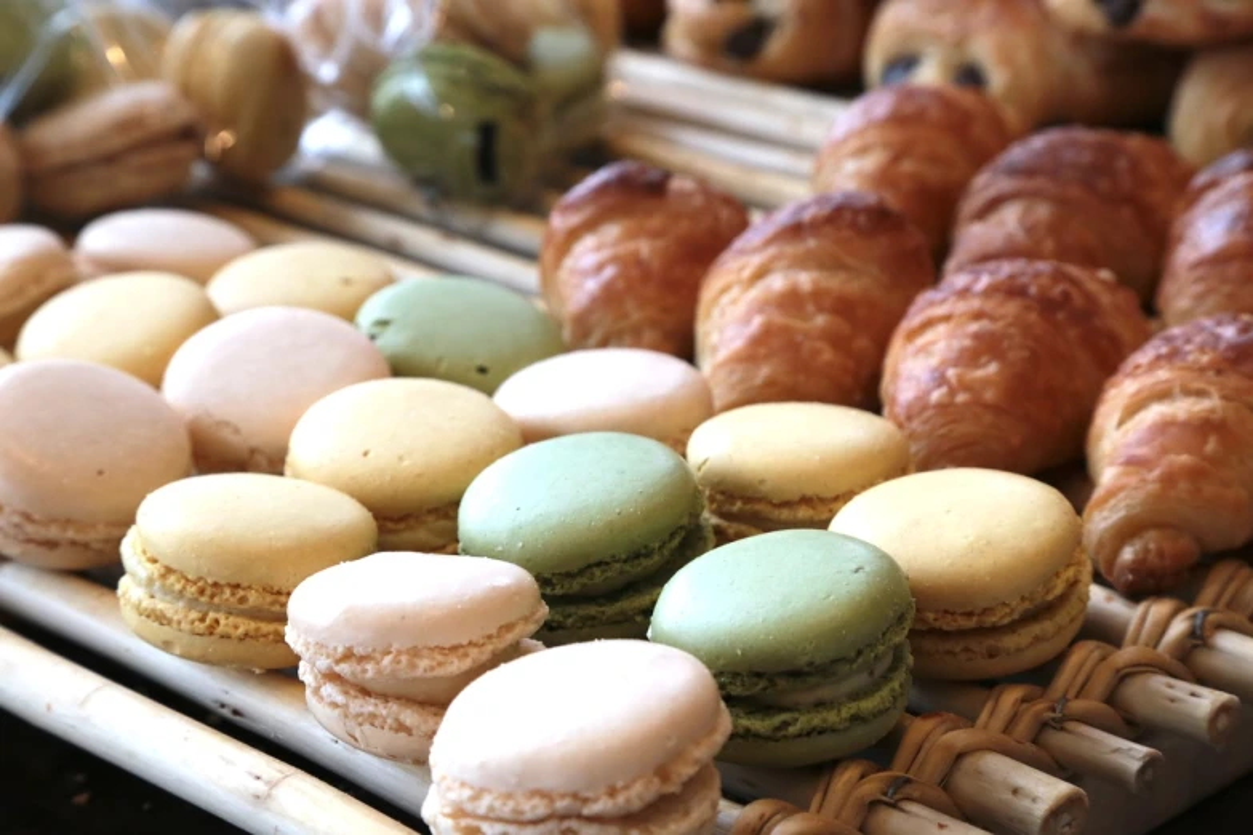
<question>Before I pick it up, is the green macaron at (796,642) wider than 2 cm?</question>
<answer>yes</answer>
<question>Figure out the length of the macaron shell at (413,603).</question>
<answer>4.3 cm</answer>
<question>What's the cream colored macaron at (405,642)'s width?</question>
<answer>4.3 cm</answer>
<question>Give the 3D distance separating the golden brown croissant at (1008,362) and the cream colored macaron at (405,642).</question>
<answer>15.6 cm</answer>
